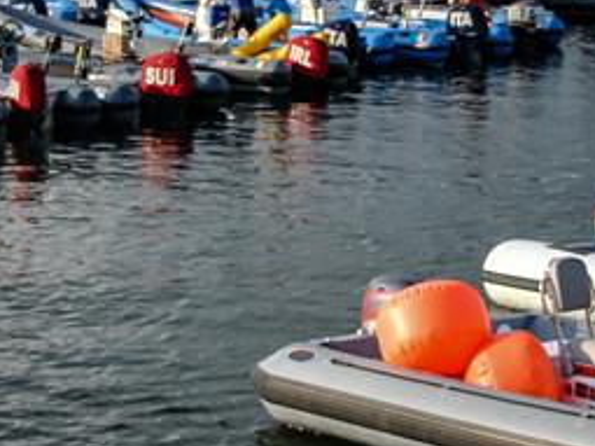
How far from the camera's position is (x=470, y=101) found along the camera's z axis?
34.9m

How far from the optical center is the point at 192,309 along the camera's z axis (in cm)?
1948

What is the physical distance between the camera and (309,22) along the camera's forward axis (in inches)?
1523

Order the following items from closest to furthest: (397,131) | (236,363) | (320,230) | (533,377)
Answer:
(533,377) → (236,363) → (320,230) → (397,131)

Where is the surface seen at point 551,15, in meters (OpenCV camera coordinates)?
(5.82, -4.75, 43.81)

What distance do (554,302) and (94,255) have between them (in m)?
9.37

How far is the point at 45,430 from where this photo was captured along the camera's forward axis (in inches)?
614

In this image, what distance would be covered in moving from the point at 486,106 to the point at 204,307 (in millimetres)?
15729

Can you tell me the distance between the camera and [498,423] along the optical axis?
13.1 metres

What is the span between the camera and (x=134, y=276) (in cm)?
2095

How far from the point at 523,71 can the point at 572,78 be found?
131 cm

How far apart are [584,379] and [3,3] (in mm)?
27773

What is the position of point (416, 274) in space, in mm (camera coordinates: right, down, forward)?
(1332, 574, 21484)

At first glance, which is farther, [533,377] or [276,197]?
[276,197]

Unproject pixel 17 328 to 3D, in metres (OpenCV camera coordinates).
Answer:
(-2.71, 1.02, 18.75)

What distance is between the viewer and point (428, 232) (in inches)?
926

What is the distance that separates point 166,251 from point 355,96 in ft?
44.4

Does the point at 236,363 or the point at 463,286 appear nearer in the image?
the point at 463,286

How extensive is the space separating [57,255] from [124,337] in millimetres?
3953

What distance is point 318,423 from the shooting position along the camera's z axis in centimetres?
1448

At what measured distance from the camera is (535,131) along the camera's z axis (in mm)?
31594

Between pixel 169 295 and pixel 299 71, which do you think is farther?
pixel 299 71

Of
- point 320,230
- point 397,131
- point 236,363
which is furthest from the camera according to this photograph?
point 397,131
